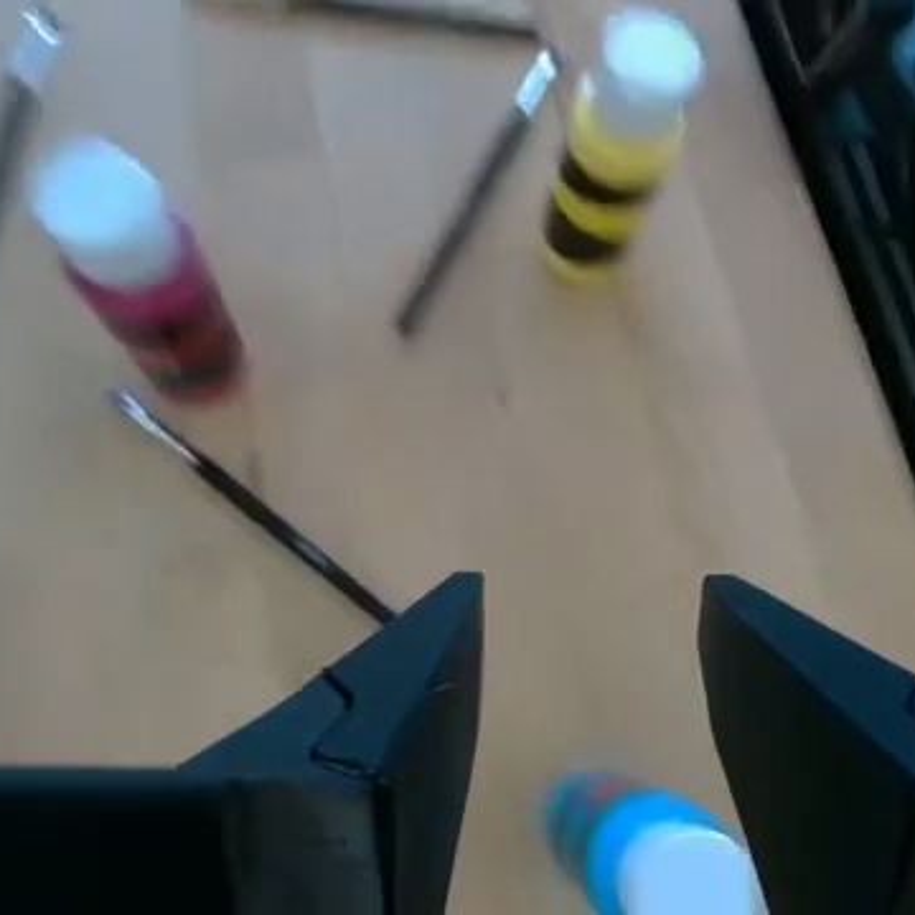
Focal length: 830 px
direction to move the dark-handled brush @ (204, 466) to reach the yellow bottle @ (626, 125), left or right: right
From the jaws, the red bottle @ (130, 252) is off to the left as seen in the photo.
